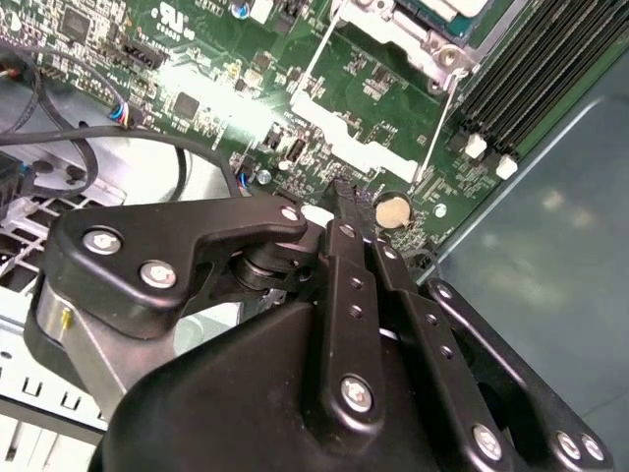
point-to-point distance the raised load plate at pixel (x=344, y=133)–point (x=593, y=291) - 0.150 meters
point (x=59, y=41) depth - 0.183 meters
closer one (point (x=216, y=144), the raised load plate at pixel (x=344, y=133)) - the raised load plate at pixel (x=344, y=133)
